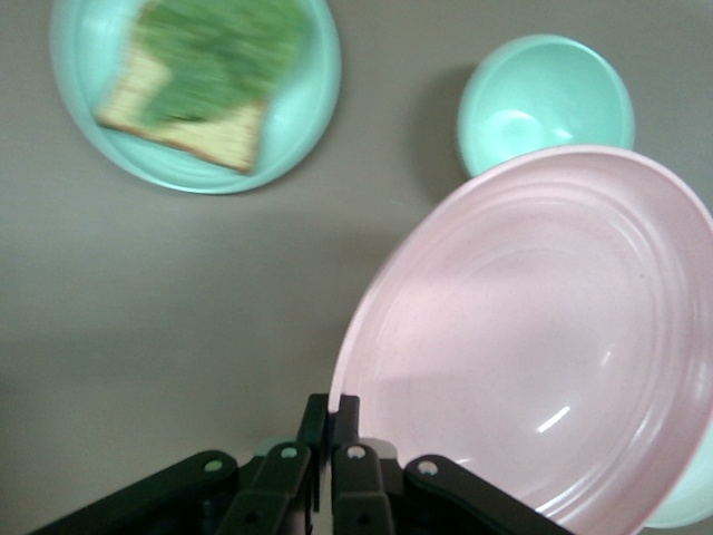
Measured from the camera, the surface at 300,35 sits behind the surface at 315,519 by 9.7 cm.
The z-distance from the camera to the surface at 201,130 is 32.5 cm.
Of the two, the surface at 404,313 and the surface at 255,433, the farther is the surface at 255,433.
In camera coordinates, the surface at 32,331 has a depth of 35.1 cm.
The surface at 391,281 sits 16.6 cm from the camera.
